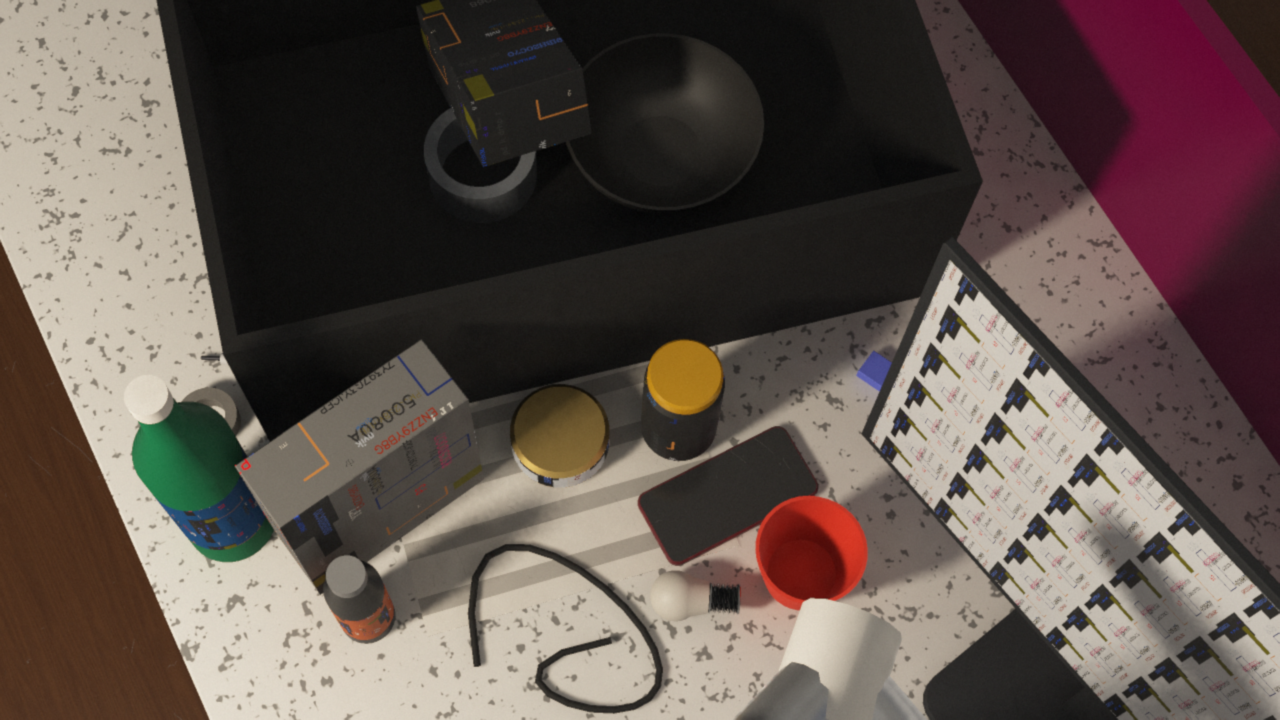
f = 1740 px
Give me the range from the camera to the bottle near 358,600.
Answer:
4.4 ft
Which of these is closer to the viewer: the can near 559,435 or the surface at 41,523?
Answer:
the can near 559,435
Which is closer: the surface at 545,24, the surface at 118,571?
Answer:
the surface at 545,24
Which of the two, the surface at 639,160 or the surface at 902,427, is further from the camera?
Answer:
the surface at 639,160
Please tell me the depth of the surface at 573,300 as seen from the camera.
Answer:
4.5 ft
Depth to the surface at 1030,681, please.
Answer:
4.7 ft
